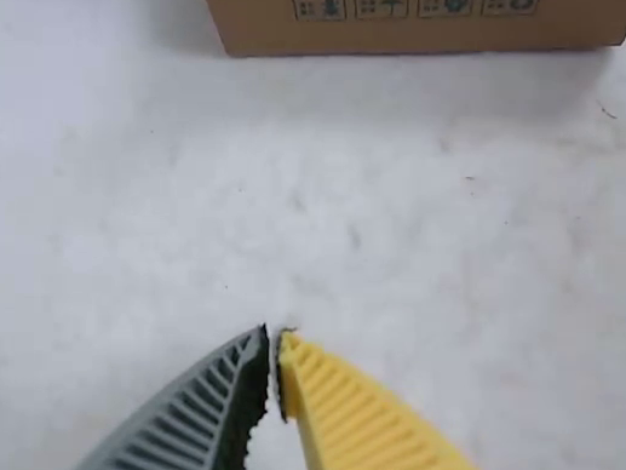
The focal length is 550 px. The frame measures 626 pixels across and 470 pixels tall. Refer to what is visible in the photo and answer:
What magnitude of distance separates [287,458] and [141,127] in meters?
0.148

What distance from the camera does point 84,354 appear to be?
0.181 metres

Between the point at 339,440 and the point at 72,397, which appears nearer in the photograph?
the point at 339,440

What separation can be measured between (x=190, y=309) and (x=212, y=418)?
0.090m

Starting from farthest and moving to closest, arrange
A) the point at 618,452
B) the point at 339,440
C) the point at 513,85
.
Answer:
the point at 513,85
the point at 618,452
the point at 339,440

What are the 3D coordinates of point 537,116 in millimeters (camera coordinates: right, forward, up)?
(83, 204, 44)

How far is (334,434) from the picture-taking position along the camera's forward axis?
0.098 meters

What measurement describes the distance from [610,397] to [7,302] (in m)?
0.197

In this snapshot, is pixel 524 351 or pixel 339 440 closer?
pixel 339 440

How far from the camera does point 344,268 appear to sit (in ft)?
0.605

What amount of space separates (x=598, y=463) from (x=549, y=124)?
0.115m

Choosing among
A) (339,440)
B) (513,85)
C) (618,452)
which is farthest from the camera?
(513,85)

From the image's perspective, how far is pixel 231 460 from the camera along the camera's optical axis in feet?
0.318

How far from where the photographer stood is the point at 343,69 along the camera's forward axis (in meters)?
0.230

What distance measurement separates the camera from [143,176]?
0.219 metres

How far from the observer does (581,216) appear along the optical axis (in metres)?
0.183

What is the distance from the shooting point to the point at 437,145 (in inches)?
7.97

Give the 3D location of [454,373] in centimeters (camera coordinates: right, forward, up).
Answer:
(4.2, 16.4, -4.1)

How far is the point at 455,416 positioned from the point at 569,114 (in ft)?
0.390

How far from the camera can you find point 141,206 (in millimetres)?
212

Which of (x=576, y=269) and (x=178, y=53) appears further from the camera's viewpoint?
(x=178, y=53)

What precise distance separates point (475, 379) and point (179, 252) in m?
0.109

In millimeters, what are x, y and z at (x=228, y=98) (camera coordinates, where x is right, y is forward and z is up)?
(-36, 234, 58)
